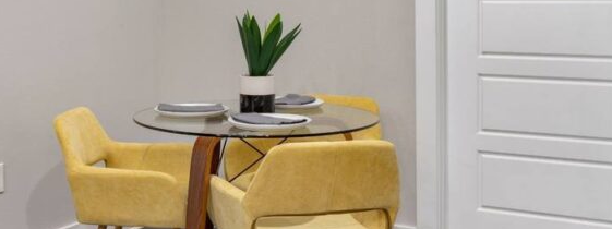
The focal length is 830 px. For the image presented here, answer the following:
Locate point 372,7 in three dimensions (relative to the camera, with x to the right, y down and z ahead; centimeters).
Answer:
(29, -47, 373)

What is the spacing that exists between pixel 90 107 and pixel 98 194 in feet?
3.43

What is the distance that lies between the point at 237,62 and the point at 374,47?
2.25ft

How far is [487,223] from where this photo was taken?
3.74m

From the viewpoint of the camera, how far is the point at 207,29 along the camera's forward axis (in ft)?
13.3

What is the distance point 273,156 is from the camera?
2.24 meters

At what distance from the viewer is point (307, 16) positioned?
3864mm

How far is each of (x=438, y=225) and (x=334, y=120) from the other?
105 cm

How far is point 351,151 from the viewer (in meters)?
2.30

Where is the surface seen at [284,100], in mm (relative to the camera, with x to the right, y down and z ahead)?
(-84, -52, 3180)

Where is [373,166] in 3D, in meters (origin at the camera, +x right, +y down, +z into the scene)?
(0.18, 0.14, 2.34)

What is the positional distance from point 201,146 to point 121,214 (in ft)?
1.28

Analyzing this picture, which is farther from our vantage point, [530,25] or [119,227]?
[530,25]

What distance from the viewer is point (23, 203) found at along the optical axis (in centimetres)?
329

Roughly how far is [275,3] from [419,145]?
94cm

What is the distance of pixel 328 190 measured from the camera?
232cm

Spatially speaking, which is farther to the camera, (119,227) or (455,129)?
(455,129)

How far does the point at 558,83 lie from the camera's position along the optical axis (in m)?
3.56

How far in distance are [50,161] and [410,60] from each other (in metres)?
1.60

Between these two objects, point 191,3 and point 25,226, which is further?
point 191,3

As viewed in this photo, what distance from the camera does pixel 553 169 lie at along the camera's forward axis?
3.60 meters
